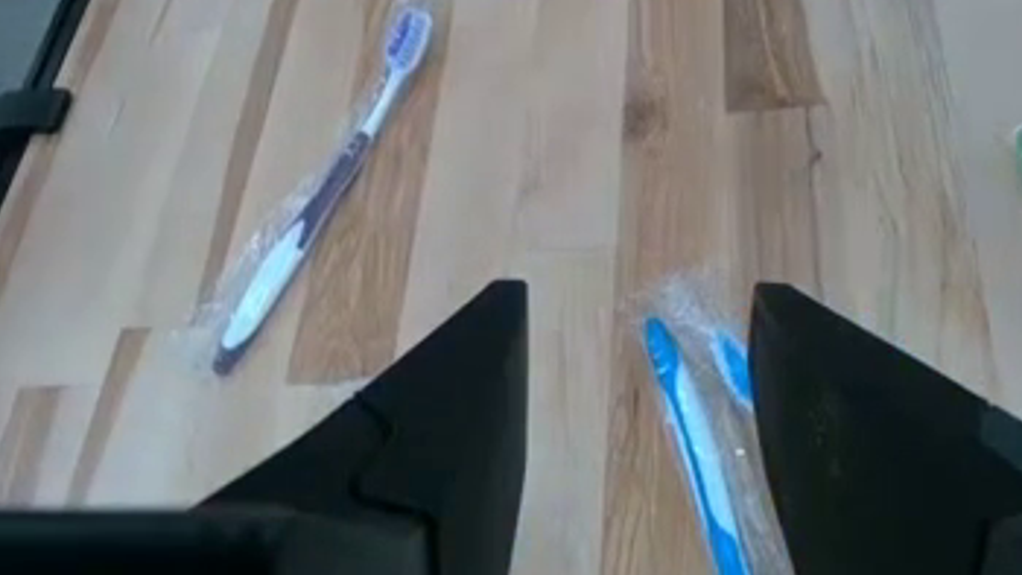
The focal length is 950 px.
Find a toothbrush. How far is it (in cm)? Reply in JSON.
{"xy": [410, 33], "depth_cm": 44.6}
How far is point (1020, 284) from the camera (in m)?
0.326
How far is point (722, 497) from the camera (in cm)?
31.2
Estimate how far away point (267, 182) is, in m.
0.439
